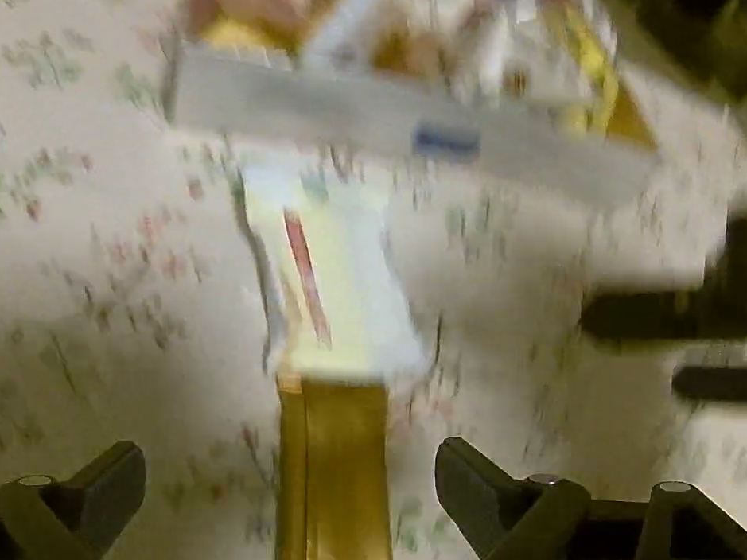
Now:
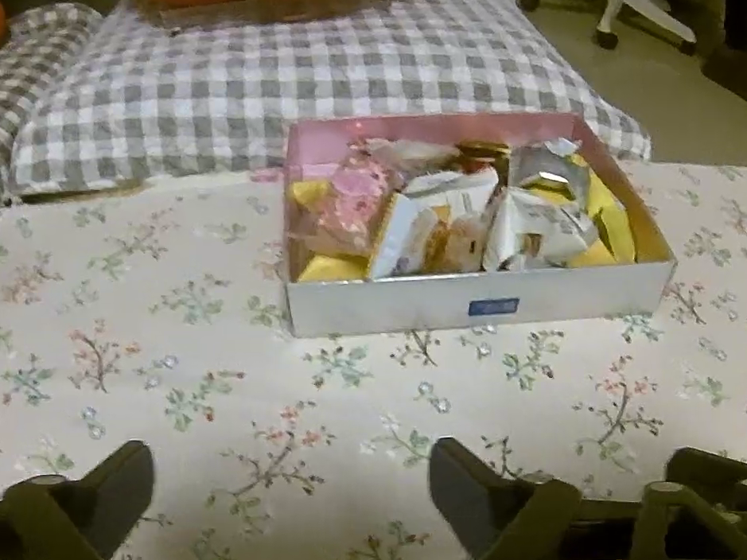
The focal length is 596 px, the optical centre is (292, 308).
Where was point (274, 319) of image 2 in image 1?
[145, 96]
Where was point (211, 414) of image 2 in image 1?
[35, 209]
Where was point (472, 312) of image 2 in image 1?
[418, 143]
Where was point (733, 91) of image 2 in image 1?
[662, 49]
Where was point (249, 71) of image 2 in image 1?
out of view
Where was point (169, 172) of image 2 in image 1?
out of view
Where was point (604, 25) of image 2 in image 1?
out of view
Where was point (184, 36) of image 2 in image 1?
out of view
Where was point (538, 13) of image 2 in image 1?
out of view
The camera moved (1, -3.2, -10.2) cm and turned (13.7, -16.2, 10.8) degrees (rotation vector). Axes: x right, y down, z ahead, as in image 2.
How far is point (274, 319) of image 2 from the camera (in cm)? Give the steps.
Same point in image 1: (145, 96)
Lens distortion: too large to triangulate
Estimated depth ≈ 38.3 cm
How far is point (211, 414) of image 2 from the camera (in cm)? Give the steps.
Same point in image 1: (35, 209)
Lens distortion: too large to triangulate
Estimated depth ≈ 33.6 cm
